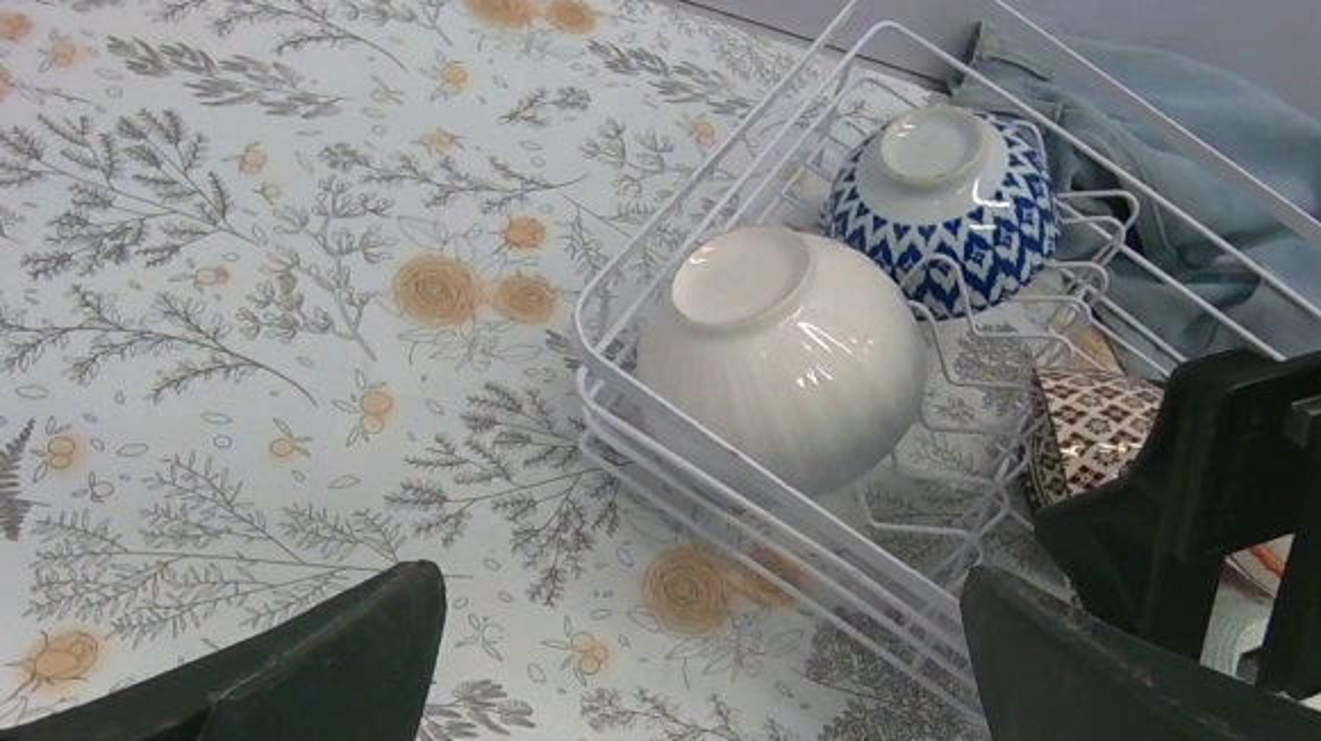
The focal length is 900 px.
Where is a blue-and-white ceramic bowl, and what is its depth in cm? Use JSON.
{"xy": [946, 198], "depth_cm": 39.5}
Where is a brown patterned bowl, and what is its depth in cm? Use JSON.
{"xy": [1094, 419], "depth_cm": 31.0}
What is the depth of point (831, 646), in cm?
39.9
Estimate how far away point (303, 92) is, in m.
0.44
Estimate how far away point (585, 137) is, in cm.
48.0
